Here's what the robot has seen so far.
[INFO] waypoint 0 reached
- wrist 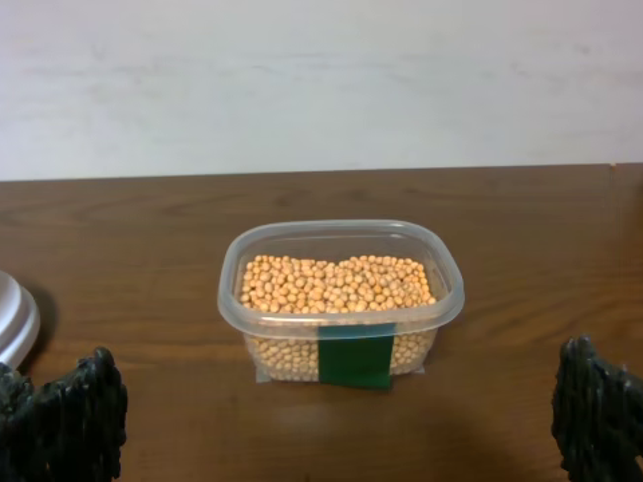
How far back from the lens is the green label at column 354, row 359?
0.277m

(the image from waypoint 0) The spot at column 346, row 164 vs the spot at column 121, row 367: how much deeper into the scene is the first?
0.295m

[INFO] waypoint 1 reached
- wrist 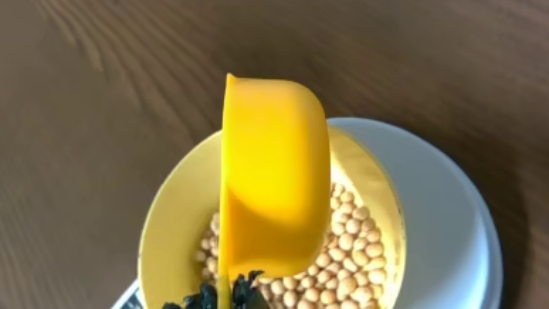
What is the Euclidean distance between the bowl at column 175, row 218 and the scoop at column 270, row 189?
0.113m

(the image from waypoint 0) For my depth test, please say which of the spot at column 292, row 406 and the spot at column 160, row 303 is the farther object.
the spot at column 160, row 303

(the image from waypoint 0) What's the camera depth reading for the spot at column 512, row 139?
0.609m

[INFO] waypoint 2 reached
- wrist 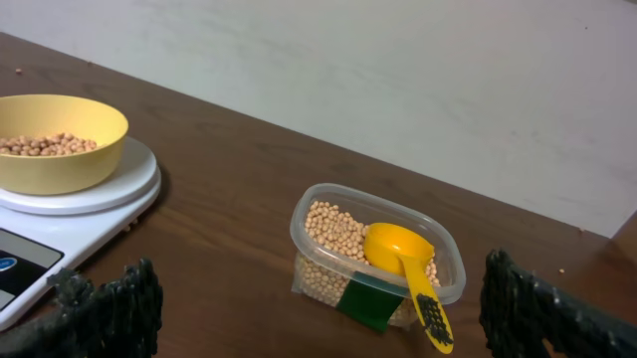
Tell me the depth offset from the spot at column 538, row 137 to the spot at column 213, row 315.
-0.334m

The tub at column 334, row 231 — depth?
0.306m

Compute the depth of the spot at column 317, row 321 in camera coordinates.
0.282m

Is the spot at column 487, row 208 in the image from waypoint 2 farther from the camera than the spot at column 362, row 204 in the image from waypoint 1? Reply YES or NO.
YES

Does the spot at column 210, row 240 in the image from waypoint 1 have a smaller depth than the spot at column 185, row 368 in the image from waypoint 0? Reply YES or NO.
YES

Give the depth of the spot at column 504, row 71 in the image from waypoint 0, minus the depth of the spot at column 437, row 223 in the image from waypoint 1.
0.344m

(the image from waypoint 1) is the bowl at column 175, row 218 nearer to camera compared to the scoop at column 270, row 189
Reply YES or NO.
NO

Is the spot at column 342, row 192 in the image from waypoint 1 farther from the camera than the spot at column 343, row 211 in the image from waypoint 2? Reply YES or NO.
NO

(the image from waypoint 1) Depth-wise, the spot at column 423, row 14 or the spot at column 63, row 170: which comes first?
the spot at column 423, row 14

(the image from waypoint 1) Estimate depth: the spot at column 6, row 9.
0.526m

